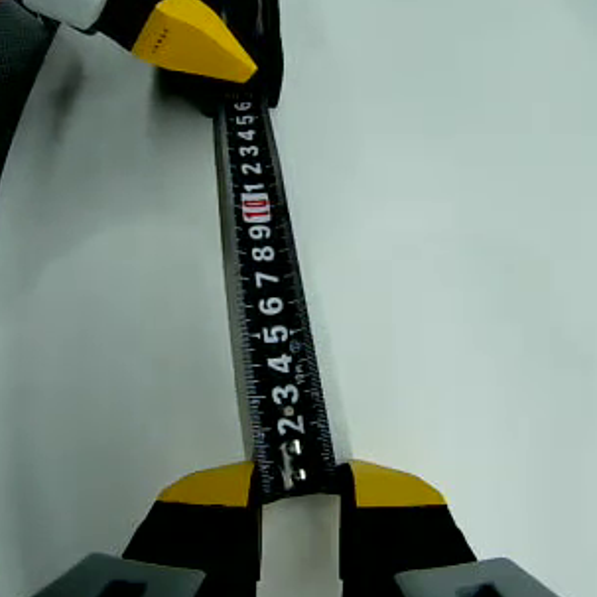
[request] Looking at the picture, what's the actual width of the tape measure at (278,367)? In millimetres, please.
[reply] 23
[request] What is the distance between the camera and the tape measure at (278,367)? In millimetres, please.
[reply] 119
